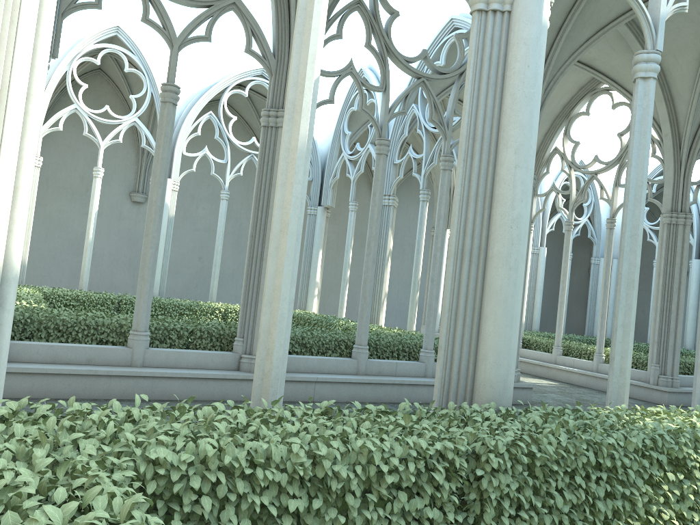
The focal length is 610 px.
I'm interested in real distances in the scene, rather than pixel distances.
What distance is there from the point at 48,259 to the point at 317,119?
9393 millimetres

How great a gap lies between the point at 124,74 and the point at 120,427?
17852mm

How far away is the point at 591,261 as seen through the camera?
24239 mm

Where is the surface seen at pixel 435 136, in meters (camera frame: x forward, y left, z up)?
(19.74, -2.79, 4.11)

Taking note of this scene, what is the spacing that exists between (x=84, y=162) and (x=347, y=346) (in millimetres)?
13303

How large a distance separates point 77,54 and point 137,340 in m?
10.5

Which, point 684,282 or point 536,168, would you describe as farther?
point 536,168

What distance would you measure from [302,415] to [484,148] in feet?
7.82

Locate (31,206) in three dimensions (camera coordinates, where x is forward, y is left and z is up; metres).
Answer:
(14.71, 7.72, 1.35)

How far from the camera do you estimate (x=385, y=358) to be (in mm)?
10084

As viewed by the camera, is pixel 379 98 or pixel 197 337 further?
pixel 379 98

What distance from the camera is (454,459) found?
309 centimetres

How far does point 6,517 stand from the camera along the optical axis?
5.33ft

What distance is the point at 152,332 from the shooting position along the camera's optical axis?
830cm

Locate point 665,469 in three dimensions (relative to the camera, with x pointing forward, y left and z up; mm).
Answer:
(4065, -2115, -1391)

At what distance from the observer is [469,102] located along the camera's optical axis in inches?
179

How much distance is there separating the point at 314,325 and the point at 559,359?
6.30 meters

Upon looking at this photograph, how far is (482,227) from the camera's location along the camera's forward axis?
449cm

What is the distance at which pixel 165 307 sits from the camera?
1515 cm

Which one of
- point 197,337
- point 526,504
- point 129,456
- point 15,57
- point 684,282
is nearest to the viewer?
point 129,456

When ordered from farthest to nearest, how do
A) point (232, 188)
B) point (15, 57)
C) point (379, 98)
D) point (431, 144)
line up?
point (232, 188) → point (431, 144) → point (379, 98) → point (15, 57)

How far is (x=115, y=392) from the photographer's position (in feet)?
24.2

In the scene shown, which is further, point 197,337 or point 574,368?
point 574,368
